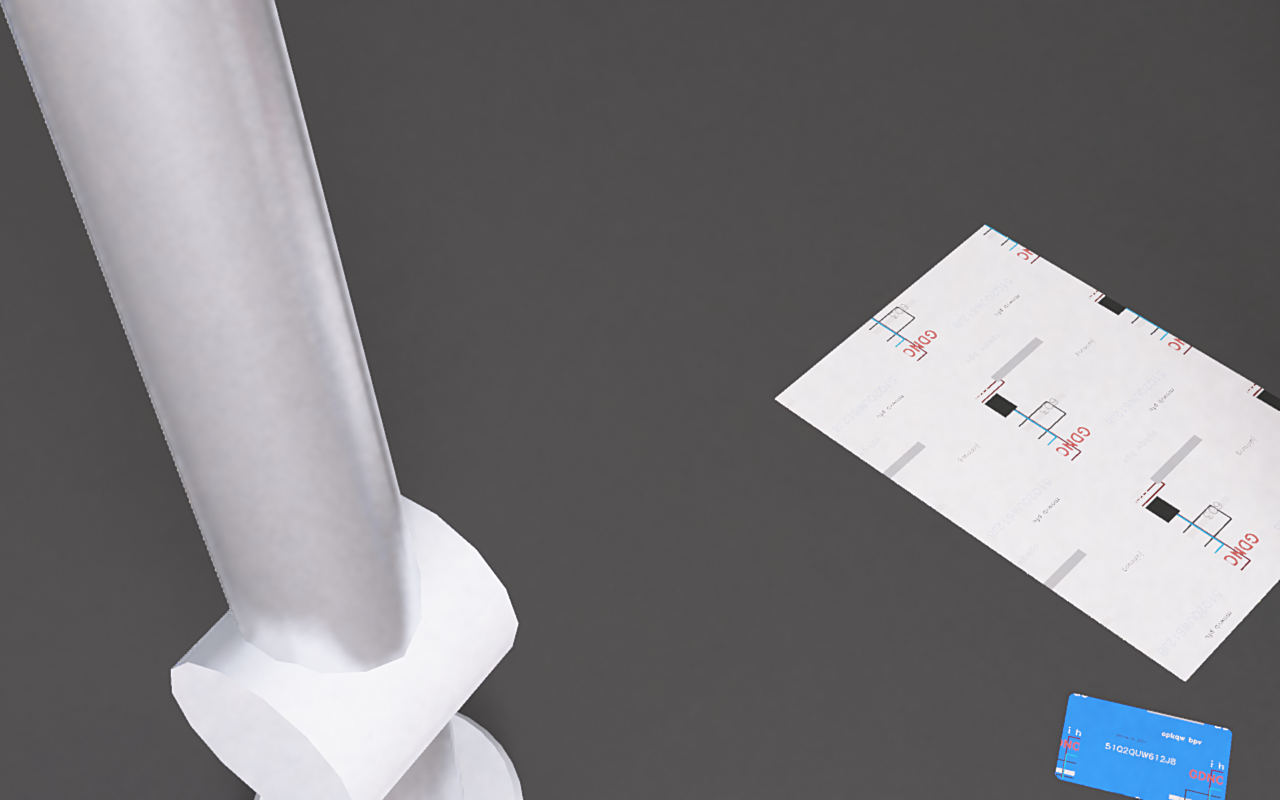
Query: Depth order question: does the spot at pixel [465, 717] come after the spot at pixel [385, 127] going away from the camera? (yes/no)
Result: no
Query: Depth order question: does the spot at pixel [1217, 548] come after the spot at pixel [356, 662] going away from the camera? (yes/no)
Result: yes
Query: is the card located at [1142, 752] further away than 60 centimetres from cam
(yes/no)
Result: yes
